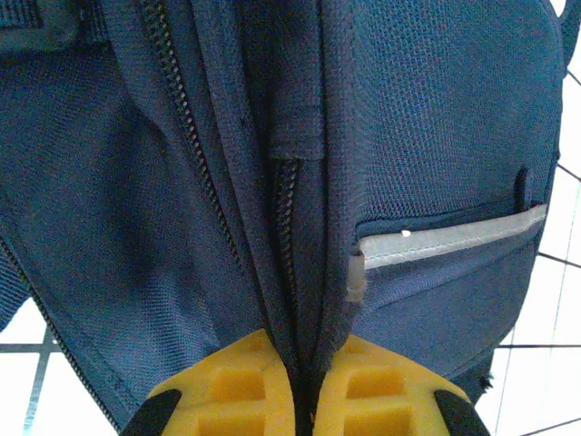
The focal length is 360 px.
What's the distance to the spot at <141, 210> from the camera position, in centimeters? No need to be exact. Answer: Roughly 12 cm from the viewpoint.
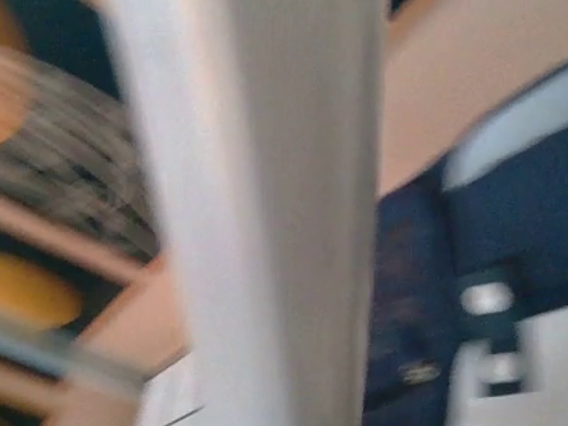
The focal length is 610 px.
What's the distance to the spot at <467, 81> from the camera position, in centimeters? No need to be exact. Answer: Roughly 47 cm from the viewpoint.
